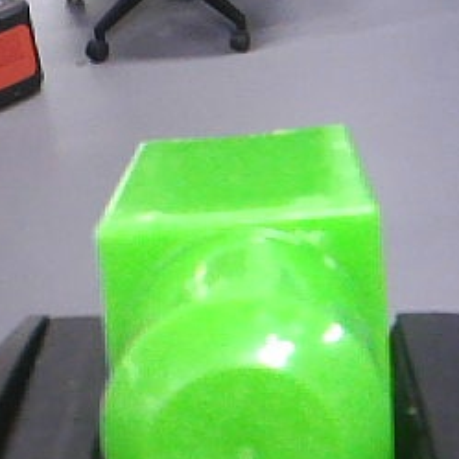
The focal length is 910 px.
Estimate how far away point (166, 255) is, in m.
0.102
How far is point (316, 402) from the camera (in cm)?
8.6
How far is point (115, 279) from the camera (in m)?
0.104
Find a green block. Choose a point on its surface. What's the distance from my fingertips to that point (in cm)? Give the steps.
Where the fingertips would meet: pixel (240, 341), depth: about 12.0 cm
Green block: pixel (236, 270), depth: about 9.5 cm
Forward = object depth - fingertip depth = 9.5 - 12.0 = -2.5 cm
Right of the fingertips: about 0.0 cm
Down from the fingertips: about -1.4 cm
Straight-line distance = sqrt(forward^2 + right^2 + down^2) = sqrt((-2.5)^2 + 0.0^2 + (-1.4)^2) = 2.9 cm
